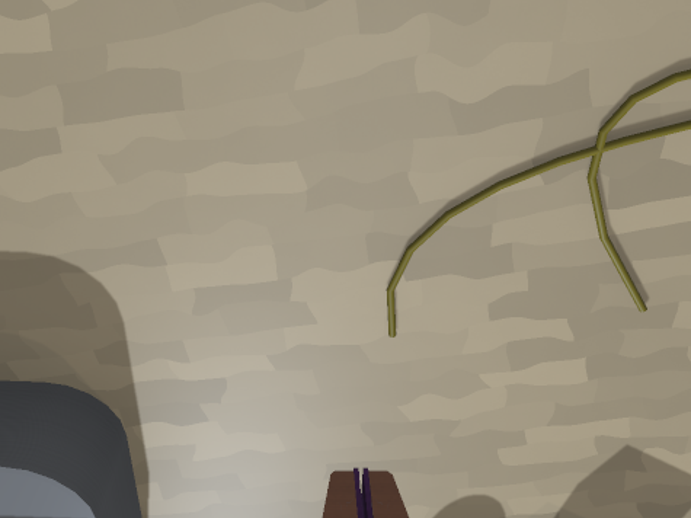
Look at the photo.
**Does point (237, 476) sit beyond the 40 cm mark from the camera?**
no

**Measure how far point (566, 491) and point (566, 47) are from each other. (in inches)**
The vector from point (566, 491) to point (566, 47) has a length of 8.6 in.

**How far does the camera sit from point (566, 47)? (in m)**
Measured from the camera, point (566, 47) is 0.206 m away.

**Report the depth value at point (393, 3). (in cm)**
Point (393, 3) lies at roughly 19.6 cm from the camera.

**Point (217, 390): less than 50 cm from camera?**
yes

